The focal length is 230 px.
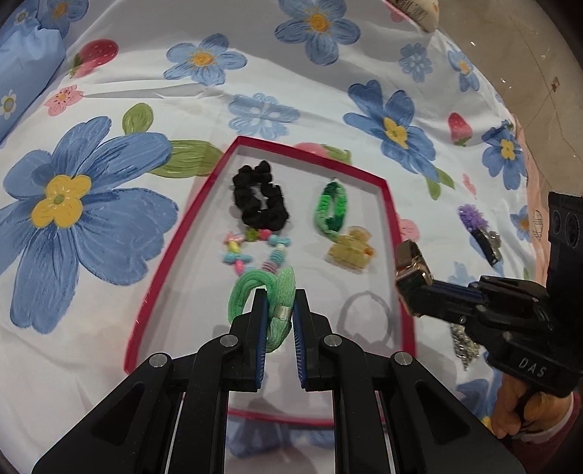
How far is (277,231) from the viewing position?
0.232m

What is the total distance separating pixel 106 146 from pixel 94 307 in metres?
0.201

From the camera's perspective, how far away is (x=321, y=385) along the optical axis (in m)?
0.068

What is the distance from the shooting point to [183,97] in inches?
11.18

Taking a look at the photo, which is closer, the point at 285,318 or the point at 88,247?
the point at 285,318

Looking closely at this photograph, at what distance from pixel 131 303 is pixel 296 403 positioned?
14.5cm

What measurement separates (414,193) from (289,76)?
31.3cm

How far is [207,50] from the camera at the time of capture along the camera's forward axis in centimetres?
29.5

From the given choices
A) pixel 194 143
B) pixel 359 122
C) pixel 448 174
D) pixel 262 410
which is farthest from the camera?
pixel 448 174

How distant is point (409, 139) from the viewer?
1.540ft

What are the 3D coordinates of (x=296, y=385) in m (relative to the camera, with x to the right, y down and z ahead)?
(0.005, 0.111, 0.150)

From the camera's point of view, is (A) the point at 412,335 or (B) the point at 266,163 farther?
(B) the point at 266,163

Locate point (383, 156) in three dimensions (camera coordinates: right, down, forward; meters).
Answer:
(0.165, -0.141, 0.371)

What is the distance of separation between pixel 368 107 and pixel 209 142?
14.15 inches

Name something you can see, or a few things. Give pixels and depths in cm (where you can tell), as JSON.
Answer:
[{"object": "light green hair tie", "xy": [284, 296]}, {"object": "bed", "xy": [102, 103], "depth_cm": 22.3}, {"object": "purple hair clip", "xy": [474, 219], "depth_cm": 37.8}, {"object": "colourful bead bracelet", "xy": [252, 251]}, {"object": "green braided band", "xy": [329, 210]}, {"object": "black scrunchie", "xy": [261, 201], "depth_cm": 23.7}]

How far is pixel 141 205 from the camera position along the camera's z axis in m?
0.187

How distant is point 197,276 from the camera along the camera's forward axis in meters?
0.177

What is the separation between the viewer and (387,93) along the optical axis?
435 mm
